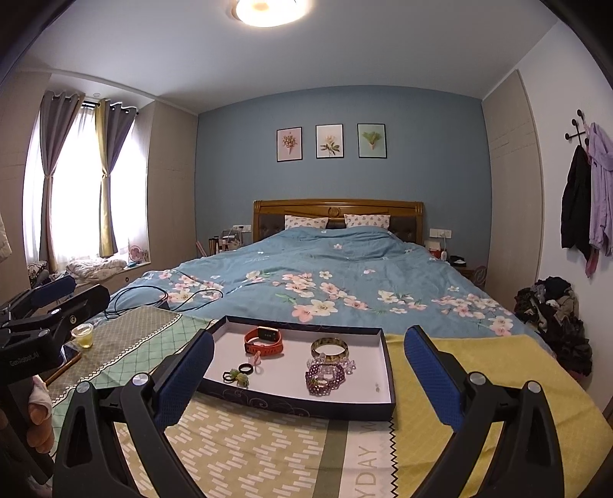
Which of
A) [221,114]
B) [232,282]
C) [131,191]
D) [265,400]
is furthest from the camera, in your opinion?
[221,114]

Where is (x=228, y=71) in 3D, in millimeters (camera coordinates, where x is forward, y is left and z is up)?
(1625, 783, 1912)

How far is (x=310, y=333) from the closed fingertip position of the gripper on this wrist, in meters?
0.293

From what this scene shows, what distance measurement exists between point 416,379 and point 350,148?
2398 millimetres

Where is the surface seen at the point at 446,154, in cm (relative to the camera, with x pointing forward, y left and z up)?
(196.2, -146.3, 116.6)

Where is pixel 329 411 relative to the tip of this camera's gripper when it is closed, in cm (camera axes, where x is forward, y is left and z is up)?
(9.6, -2.3, -12.7)

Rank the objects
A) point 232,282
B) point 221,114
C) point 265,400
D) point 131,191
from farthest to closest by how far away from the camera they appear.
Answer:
1. point 221,114
2. point 131,191
3. point 232,282
4. point 265,400

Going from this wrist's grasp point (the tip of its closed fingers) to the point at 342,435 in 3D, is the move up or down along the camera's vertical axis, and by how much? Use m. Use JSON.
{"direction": "down", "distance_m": 0.147}

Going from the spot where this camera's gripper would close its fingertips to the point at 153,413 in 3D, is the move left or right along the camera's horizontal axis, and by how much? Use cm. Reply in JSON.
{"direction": "left", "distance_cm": 5.2}

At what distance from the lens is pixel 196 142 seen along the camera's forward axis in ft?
8.649

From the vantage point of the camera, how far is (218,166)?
2627mm

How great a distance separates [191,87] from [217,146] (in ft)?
3.001

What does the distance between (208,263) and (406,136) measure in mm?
2222

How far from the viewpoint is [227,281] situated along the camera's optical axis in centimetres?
108.7

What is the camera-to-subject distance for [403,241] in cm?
213.7

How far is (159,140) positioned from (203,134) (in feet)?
2.393

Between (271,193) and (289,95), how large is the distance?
48.76 inches

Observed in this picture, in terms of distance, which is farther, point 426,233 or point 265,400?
point 426,233

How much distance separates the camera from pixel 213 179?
8.801ft

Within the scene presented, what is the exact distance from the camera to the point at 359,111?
2098mm

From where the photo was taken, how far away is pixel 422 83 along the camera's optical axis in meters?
1.731

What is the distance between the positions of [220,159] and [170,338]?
2784 millimetres

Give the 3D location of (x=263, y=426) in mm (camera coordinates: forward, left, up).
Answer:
(217, 50, -182)

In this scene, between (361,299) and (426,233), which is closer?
(361,299)

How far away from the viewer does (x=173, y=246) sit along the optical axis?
98.86 inches

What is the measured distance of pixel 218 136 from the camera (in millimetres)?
2547

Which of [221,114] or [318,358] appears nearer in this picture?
[318,358]
